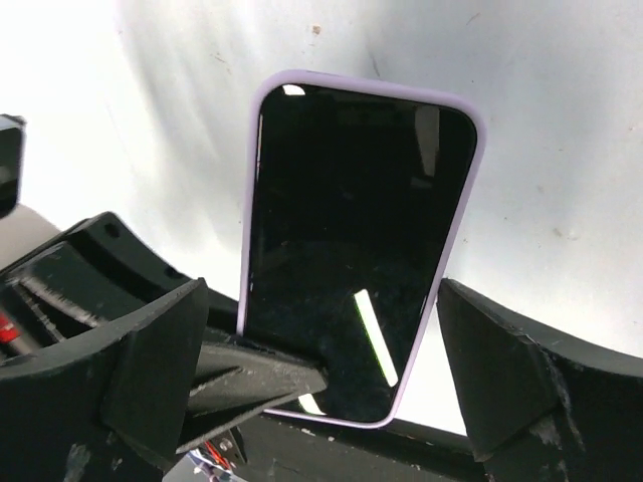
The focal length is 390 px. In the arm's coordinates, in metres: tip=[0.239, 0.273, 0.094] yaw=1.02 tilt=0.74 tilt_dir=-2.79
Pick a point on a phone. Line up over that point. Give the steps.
Phone: at (353, 242)
Going straight down, the gripper lands at: (323, 287)
Offset right in the image ≈ 0.009 m
Offset up in the image ≈ 0.020 m
Image right, in the arm's axes = (cos(yaw), sin(yaw)) = (cos(1.02), sin(1.02)) = (0.523, 0.852)
Image up, in the arm's axes = (-sin(yaw), cos(yaw)) = (-0.852, 0.523)
Move = offset right × image right + offset up × image up = 0.009 × (0.523, 0.852) + 0.020 × (-0.852, 0.523) = (-0.012, 0.018) m
Goal = tip + move = (0.239, 0.273) + (-0.012, 0.018) = (0.227, 0.291) m
Length of the move = √((-0.012)² + 0.018²) = 0.022 m
Already lined up (within 0.02 m)? 0.022 ≥ 0.02, so no
